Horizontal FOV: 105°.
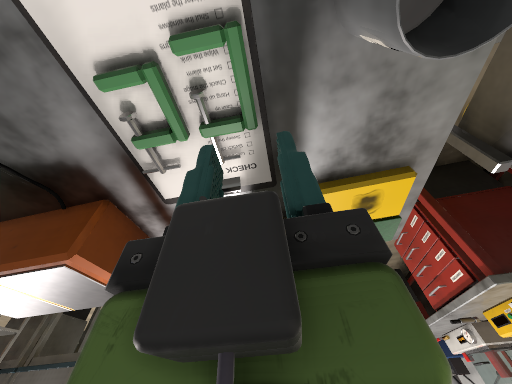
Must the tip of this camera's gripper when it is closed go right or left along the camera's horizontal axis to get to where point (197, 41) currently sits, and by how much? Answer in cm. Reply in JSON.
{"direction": "left", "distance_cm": 5.4}

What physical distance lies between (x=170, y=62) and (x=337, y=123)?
23.8 cm

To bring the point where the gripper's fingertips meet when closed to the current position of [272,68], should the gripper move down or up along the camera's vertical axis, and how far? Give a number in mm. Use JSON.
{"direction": "up", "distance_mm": 123}

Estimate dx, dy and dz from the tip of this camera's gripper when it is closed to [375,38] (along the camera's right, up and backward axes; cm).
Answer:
(10.9, 10.2, -1.5)

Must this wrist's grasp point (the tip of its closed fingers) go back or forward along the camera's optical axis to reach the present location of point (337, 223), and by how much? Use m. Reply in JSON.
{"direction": "back", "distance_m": 0.085}

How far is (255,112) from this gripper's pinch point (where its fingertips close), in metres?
0.13

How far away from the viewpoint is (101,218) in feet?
1.16

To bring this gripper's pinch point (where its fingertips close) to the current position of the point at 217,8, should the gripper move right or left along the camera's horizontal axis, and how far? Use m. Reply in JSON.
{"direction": "left", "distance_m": 0.033}

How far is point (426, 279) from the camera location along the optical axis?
1.34 meters

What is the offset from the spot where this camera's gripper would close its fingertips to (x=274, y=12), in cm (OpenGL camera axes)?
(2.6, 16.0, -5.5)

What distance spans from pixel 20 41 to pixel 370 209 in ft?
1.83

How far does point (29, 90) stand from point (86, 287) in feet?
1.04

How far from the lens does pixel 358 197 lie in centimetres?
37.3

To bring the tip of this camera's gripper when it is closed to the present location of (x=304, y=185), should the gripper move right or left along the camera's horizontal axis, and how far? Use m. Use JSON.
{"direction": "right", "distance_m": 0.030}

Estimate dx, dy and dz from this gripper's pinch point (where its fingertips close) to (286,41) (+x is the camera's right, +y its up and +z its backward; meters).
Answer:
(0.041, 0.143, -0.072)

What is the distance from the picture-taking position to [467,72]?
0.853 feet

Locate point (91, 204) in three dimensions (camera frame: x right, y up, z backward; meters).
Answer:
(-0.309, -0.023, -0.373)

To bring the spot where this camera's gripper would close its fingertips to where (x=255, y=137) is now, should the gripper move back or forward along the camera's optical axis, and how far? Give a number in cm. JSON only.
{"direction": "forward", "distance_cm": 15.0}

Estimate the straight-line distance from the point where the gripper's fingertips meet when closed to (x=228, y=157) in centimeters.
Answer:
16.7

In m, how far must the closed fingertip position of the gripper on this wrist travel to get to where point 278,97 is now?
0.16
